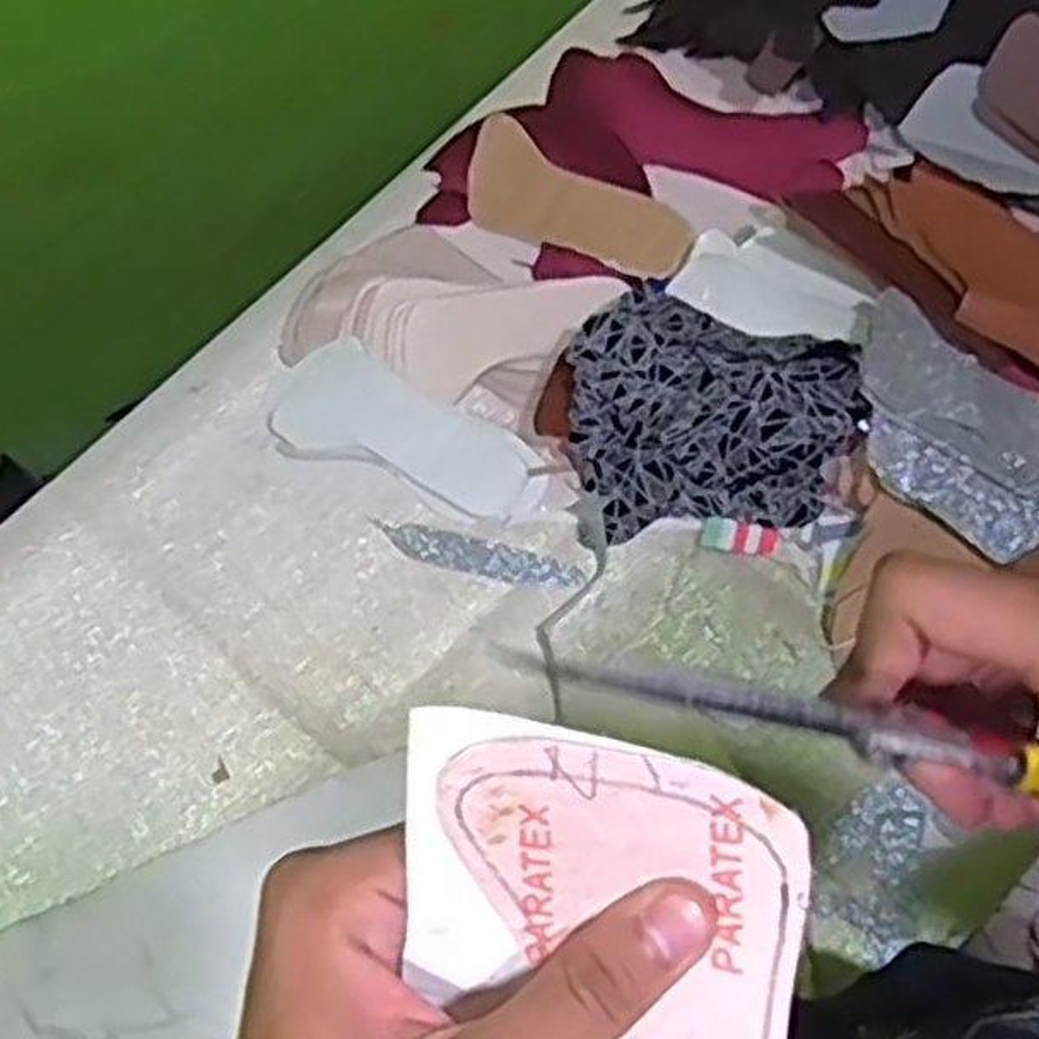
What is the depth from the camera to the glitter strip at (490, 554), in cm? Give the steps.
Opposite edges: (371, 522), (582, 580)
Physical size across the line of sight ≈ 13.9 cm
Apparent size = √((582 − 371)² + (580 − 522)²) = 219 px
Focal length ≈ 1180 px
Distance from the camera = focal length × physical size / apparent size = 1180 × 13.9 / 219 = 74.9 cm
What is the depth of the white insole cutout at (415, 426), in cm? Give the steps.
Opposite edges: (286, 374), (521, 512)
Physical size across the line of sight ≈ 17.9 cm
Apparent size = √((521 − 286)² + (512 − 374)²) = 273 px
Distance from the camera = focal length × physical size / apparent size = 1180 × 17.9 / 273 = 77.4 cm
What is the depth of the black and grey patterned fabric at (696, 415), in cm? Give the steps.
Opposite edges: (564, 415), (870, 415)
Physical size across the line of sight ≈ 19.5 cm
Apparent size = 870 − 564 = 306 px
Distance from the camera = focal length × physical size / apparent size = 1180 × 19.5 / 306 = 75.2 cm
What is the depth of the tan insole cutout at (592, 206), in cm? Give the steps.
Opposite edges: (471, 154), (676, 270)
Physical size across the line of sight ≈ 16.5 cm
Apparent size = √((676 − 471)² + (270 − 154)²) = 236 px
Distance from the camera = focal length × physical size / apparent size = 1180 × 16.5 / 236 = 82.5 cm
